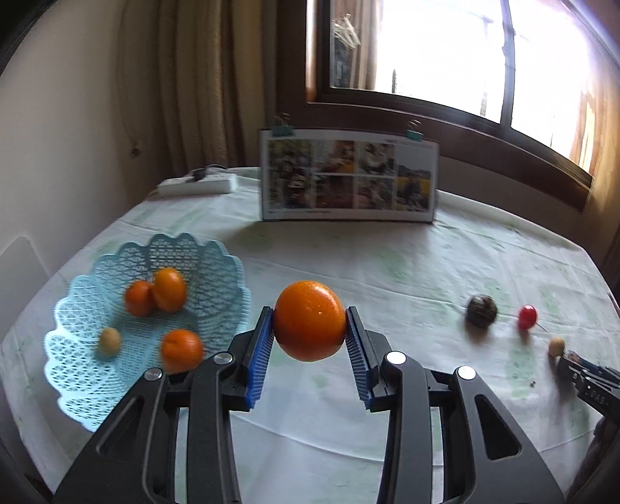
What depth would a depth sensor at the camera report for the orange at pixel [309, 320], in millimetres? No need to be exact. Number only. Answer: 102
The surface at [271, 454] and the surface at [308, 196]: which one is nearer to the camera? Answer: surface at [271, 454]
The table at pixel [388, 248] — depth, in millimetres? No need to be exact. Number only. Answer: 313
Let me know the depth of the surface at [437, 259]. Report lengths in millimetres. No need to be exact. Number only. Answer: 295
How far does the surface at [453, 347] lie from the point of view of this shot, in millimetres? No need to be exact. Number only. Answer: 186
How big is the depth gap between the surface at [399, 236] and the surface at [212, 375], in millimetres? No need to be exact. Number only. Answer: 271
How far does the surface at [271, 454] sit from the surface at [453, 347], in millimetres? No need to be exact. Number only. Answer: 185
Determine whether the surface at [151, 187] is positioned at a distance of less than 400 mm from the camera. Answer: No
